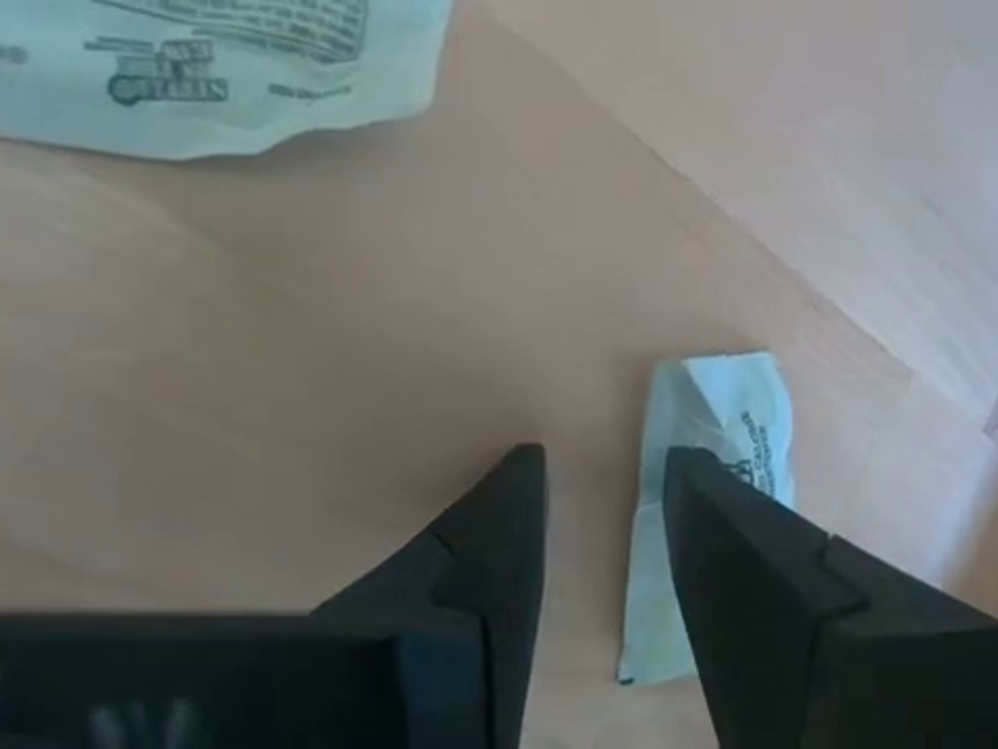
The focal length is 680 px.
hand move to the pale green packet seen at 156,80:
Left 5.4 centimetres, up 6.0 centimetres, back 1.4 centimetres.
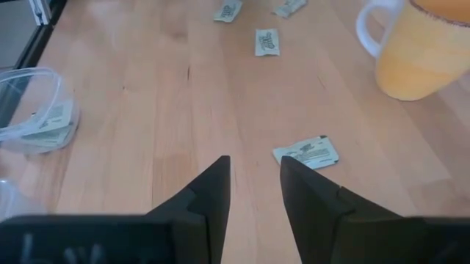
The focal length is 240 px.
hand move to the cup seen at 421,52:
Right 15.8 centimetres, up 4.8 centimetres, forward 13.0 centimetres.
